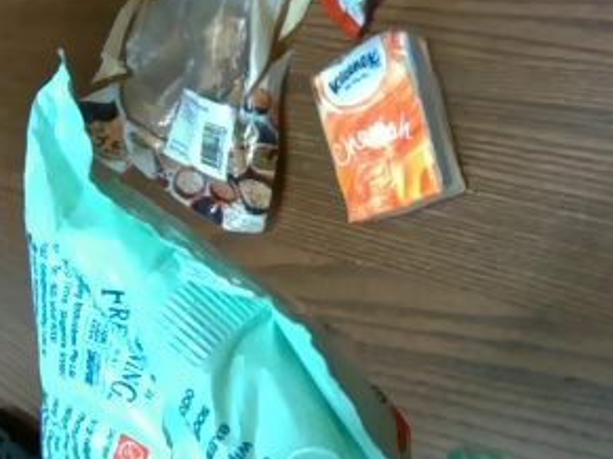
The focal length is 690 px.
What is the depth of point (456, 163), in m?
0.312
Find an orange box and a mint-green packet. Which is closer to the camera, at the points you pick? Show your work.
Orange box: pixel (390, 125), depth ≈ 30.7 cm
Mint-green packet: pixel (137, 398), depth ≈ 10.2 cm
Depths: 10.2 < 30.7
Closer: mint-green packet
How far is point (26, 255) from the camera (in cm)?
53.4
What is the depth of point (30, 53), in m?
0.500
